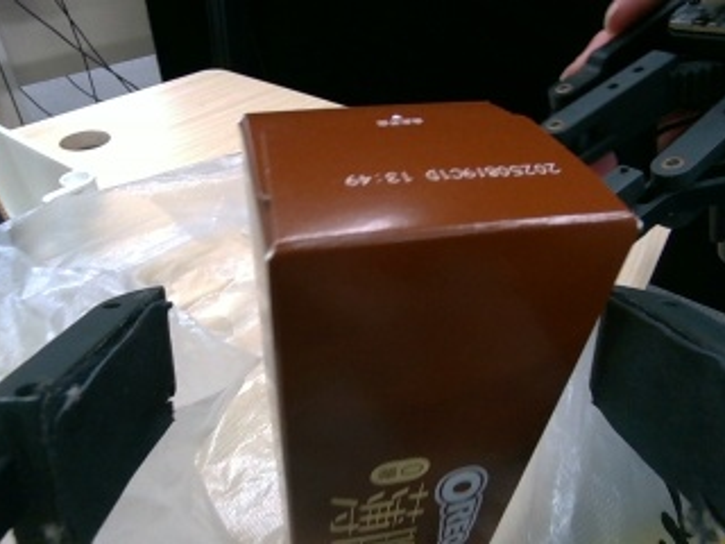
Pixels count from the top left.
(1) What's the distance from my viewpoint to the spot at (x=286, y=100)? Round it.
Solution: around 60 centimetres
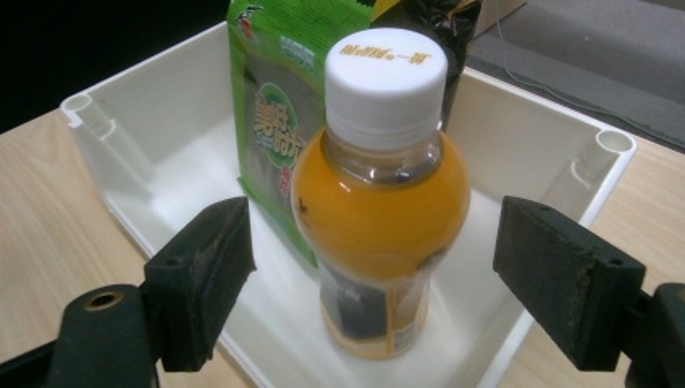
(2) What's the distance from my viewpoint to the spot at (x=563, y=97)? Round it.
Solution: around 133 centimetres
